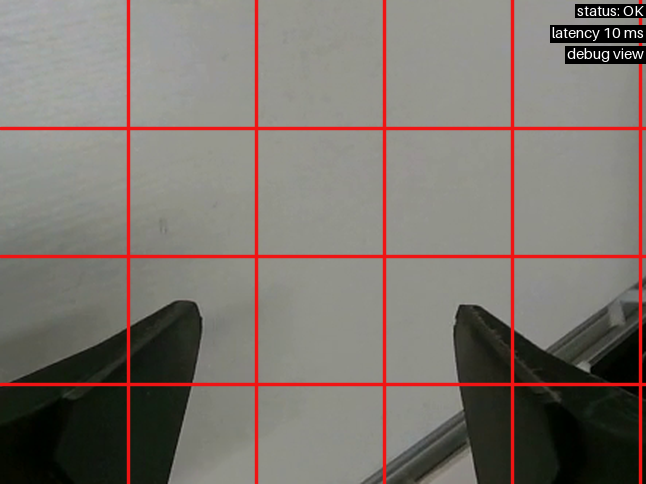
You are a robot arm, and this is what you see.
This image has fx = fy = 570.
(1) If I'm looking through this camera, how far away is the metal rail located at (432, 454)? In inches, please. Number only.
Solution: 15.7
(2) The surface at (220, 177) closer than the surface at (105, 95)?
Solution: Nope.
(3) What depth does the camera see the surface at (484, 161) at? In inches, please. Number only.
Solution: 14.2
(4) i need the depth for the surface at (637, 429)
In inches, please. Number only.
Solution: 2.6
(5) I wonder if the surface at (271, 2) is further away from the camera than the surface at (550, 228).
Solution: Nope.
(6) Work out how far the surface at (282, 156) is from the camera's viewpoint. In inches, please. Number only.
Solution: 10.9
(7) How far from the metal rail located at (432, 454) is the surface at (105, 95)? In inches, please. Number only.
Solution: 12.4
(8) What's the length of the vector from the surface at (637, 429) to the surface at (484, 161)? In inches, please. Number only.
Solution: 12.2
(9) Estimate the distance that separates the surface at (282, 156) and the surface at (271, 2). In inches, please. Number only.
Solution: 2.7
